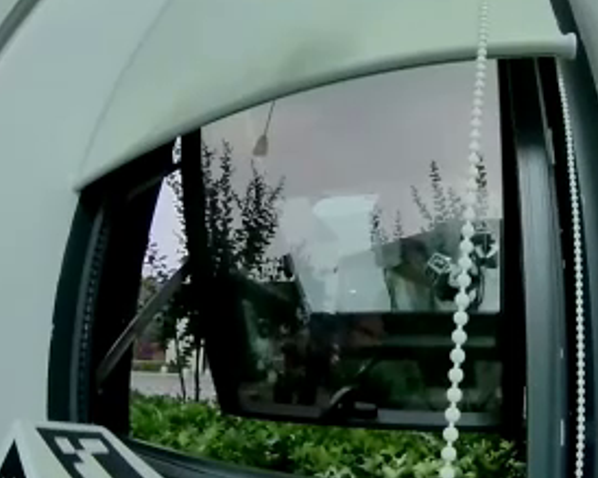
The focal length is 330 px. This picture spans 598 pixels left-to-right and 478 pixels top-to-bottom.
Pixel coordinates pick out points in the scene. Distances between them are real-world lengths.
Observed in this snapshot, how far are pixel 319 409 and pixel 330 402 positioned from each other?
30mm

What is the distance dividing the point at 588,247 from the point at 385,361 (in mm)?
447

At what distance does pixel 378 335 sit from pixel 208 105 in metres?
0.434

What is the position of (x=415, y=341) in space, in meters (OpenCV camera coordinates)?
(0.195, 0.177, 0.537)

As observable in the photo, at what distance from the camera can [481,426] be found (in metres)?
0.452

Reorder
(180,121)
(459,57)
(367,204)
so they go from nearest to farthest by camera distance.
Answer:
1. (459,57)
2. (180,121)
3. (367,204)

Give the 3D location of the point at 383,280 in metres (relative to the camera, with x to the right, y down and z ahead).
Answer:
(0.141, 0.069, 0.567)

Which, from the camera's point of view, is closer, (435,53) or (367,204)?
(435,53)

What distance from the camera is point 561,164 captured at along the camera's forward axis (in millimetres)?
250

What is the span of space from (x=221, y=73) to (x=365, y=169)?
0.283 m

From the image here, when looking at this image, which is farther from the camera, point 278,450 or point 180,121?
point 278,450

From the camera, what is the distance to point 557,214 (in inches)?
9.13

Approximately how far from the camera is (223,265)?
2.407 ft

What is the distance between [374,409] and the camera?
0.567m

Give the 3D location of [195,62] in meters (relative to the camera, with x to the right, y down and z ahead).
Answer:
(-0.146, -0.228, 0.459)

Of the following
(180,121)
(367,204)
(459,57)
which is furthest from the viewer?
(367,204)

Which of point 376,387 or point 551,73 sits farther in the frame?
point 376,387

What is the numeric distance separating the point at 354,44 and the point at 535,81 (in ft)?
0.629

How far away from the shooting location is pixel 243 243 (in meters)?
0.711

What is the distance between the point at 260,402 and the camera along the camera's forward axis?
689 mm

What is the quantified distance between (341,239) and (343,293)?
98mm

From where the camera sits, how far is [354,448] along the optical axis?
0.645 meters

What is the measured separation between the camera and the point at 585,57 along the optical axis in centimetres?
23.8
